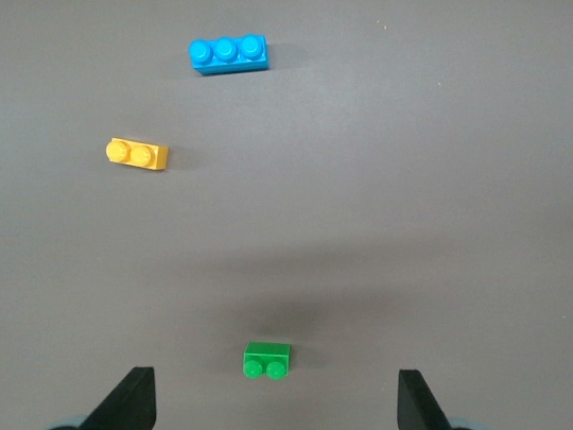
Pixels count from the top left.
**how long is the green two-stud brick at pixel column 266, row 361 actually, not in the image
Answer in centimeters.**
It comes to about 6.3 cm.

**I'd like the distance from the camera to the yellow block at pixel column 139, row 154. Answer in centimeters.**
Looks like 52.9 cm.

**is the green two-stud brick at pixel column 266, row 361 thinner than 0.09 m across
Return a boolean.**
True

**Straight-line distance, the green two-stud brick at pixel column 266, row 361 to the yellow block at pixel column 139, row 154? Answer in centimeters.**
Looks like 32.5 cm.

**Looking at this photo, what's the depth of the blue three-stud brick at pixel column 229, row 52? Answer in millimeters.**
The camera is 497 mm from the blue three-stud brick at pixel column 229, row 52.

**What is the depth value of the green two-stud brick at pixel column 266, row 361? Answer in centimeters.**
Around 56.8 cm.

